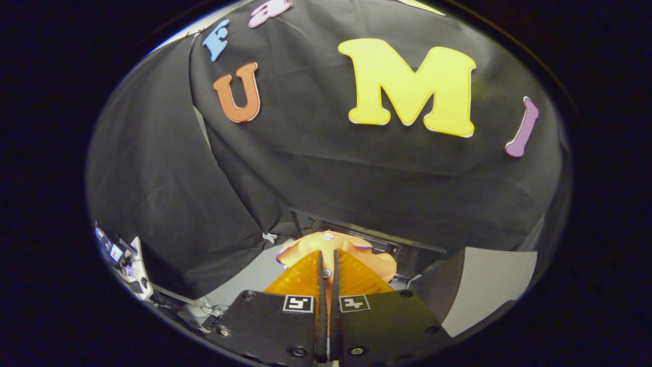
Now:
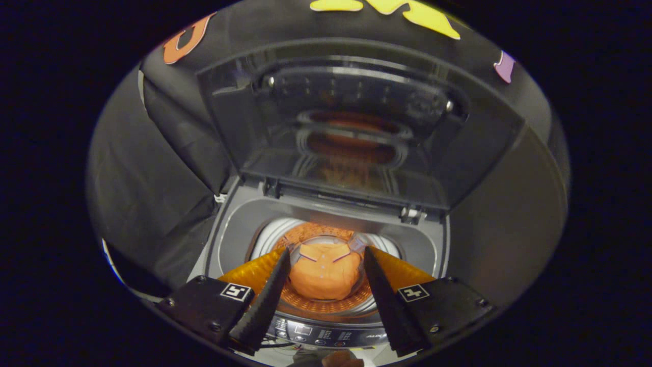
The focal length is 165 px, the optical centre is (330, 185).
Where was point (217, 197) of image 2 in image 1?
[265, 234]
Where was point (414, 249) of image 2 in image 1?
hidden
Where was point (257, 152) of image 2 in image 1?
hidden
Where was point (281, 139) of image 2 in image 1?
hidden
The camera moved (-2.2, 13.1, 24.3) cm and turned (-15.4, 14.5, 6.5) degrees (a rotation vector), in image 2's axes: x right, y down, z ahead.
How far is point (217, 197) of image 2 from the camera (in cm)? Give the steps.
Match in image 1: (265, 234)
Lens distortion: too large to triangulate
Depth: about 96.3 cm
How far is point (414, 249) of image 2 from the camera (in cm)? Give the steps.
Match in image 1: hidden, so can't triangulate
Depth: about 20.1 cm
